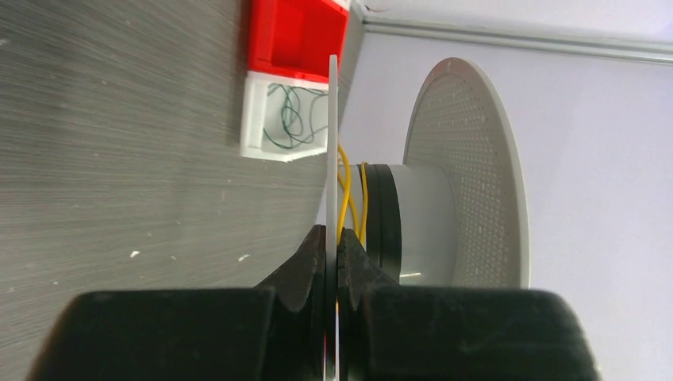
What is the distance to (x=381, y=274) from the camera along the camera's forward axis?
0.299 ft

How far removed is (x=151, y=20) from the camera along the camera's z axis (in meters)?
0.350

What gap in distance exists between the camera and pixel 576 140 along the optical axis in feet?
2.364

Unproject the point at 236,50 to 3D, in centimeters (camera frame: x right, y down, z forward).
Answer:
(-13.8, -19.6, 47.1)

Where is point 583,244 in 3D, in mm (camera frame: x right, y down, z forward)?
(519, 109, 711)

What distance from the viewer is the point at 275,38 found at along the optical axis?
0.537m

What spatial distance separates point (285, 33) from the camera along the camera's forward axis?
0.557m

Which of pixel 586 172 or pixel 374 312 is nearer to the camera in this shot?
pixel 374 312

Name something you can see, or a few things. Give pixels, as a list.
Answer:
- thin yellow cable (346,198)

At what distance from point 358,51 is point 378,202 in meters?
0.771

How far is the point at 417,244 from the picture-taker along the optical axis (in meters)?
0.178

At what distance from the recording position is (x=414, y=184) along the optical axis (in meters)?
0.191

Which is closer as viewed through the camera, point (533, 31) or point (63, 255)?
point (63, 255)

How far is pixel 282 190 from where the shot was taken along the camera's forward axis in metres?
0.694

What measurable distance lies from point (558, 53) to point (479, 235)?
793 mm

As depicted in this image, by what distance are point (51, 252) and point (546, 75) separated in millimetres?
897

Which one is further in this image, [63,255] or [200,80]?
[200,80]

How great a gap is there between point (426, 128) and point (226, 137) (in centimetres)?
35.9
